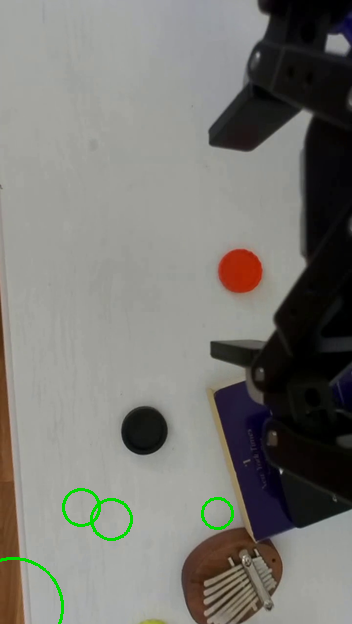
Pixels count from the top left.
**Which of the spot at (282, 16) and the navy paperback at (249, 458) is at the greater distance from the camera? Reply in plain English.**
The navy paperback at (249, 458), it's more distant.

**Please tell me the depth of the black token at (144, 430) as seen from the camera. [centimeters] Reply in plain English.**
Maybe 24.8 centimetres.

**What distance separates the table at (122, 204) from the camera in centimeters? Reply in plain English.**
I'd say 25.3 centimetres.

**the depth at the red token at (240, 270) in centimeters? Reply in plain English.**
It's about 26.0 centimetres away.

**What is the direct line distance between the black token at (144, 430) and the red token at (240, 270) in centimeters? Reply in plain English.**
Straight line: 13.2 centimetres.

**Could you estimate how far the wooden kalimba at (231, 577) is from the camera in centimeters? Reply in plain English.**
It's roughly 23.4 centimetres from the lens.

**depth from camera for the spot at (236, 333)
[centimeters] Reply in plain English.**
Around 26.2 centimetres.

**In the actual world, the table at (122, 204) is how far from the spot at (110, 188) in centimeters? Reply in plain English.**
approx 1.4 centimetres

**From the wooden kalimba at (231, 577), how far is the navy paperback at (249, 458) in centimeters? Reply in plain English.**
I'd say 8.0 centimetres.

